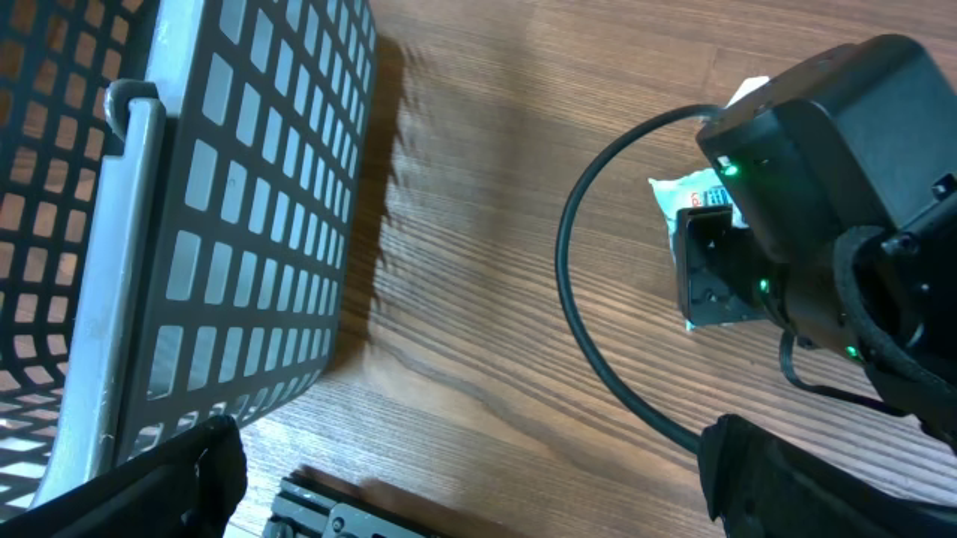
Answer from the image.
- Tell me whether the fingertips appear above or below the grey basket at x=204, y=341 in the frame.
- below
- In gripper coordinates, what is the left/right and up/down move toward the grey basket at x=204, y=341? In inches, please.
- left by 4.6in, down by 1.8in
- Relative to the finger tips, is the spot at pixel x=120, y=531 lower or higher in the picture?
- lower
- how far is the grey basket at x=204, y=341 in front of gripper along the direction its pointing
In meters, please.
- 0.099m
